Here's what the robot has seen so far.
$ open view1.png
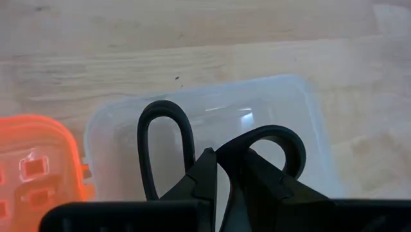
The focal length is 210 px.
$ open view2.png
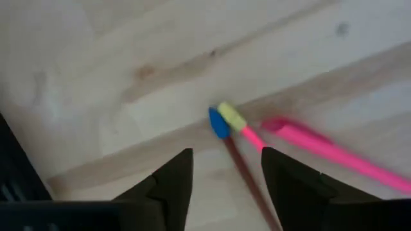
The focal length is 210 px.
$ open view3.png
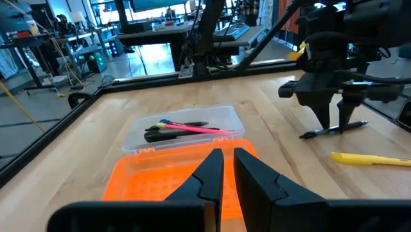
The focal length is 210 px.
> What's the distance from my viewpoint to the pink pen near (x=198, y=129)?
40.5 cm
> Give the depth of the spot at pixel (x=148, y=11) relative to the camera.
119.8 cm
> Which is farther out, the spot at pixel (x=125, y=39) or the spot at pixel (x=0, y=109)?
The spot at pixel (x=0, y=109)
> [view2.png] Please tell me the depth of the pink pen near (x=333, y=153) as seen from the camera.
15.1 cm
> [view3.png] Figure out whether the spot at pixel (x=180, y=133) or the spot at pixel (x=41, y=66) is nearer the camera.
The spot at pixel (x=180, y=133)
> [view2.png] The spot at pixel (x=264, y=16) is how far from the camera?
14.5 cm
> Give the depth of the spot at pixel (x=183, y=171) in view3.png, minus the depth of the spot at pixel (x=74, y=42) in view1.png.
19.9 cm
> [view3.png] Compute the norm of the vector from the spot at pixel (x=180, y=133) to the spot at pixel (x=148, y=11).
105.7 cm
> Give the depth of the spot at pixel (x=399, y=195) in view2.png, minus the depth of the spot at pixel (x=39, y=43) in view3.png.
-313.8 cm
